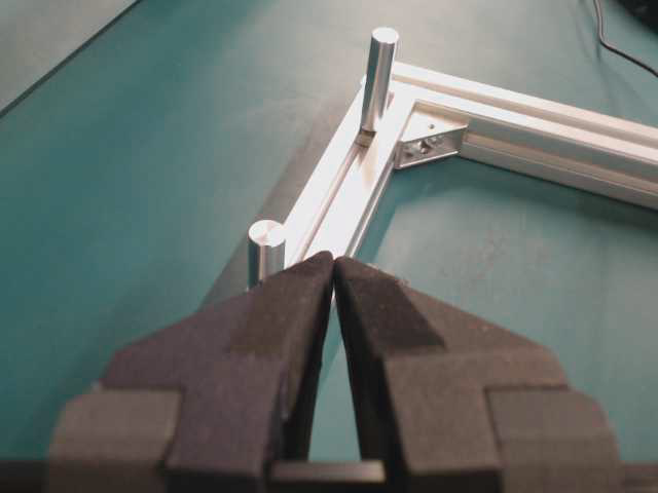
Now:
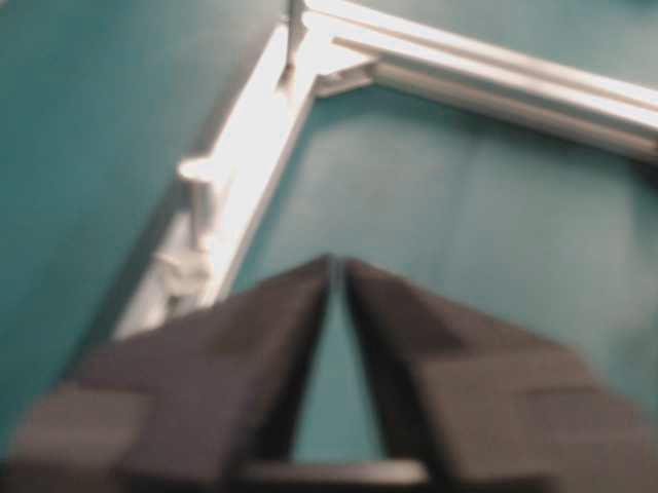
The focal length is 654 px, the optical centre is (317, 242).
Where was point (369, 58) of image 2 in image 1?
[455, 126]
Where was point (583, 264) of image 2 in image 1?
out of view
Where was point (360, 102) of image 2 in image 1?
[445, 175]
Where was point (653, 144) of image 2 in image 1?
out of view
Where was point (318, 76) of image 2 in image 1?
[398, 144]
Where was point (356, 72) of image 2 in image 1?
[440, 142]
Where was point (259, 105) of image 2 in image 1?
[334, 173]
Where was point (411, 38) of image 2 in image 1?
[503, 107]
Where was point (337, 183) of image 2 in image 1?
[422, 262]
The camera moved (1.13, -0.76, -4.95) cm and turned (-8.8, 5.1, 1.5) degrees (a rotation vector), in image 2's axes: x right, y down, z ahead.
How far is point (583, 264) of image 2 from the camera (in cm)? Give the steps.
In image 1: out of view, so can't triangulate
Depth by eye ≈ 36.4 cm
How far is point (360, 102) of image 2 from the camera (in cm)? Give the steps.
In image 1: (445, 175)
Lens distortion: small
Without the rotation = (445, 175) rotated by (8.8, -5.1, -1.5) degrees = (385, 70)
Parallax in y = 70 - 102 = -32 px
Pixels from centre = 70 - 242 = -172 px
Depth = (focal length × move down - pixels from centre × move ahead) / parallax = (654 × (-0.76) - (-172) × (-4.95)) / (-32) = (-497.04 - 851.4) / (-32) = -1348.44 / (-32) = 42.1 cm
